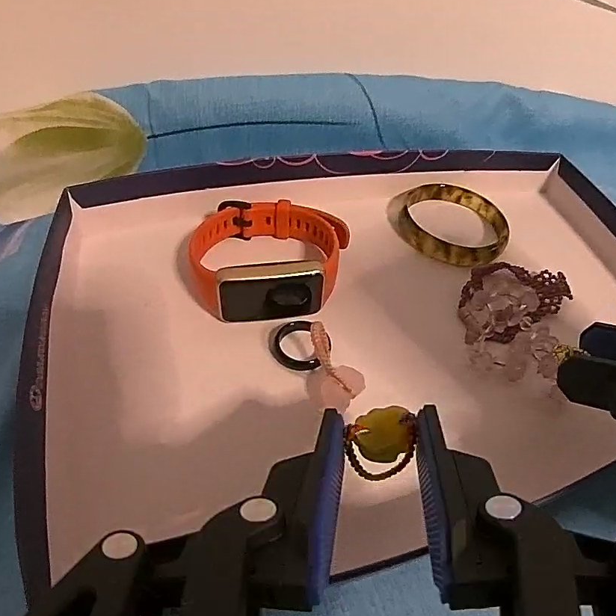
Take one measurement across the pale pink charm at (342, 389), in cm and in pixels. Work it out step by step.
Physical size ≈ 2.1 cm
Opposite edges: (306, 389), (363, 389)
Apparent size = 363 - 306 = 57 px
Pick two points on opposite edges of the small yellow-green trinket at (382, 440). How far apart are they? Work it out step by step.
Physical size ≈ 1.5 cm
Opposite edges: (381, 408), (383, 463)
Apparent size = √((383 - 381)² + (463 - 408)²) = 55 px
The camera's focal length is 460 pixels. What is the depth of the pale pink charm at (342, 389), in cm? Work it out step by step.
Depth = focal length · physical size / apparent size = 460 · 2.1 / 57 = 16.9 cm
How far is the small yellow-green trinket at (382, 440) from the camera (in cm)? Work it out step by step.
Depth = focal length · physical size / apparent size = 460 · 1.5 / 55 = 12.5 cm
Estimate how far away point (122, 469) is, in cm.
13.0
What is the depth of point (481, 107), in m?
0.31
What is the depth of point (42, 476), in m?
0.10
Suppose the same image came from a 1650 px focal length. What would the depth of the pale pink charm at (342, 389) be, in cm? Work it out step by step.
Depth = focal length · physical size / apparent size = 1650 · 2.1 / 57 = 60.8 cm
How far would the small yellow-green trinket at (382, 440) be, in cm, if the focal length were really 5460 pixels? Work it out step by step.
Depth = focal length · physical size / apparent size = 5460 · 1.5 / 55 = 148.9 cm
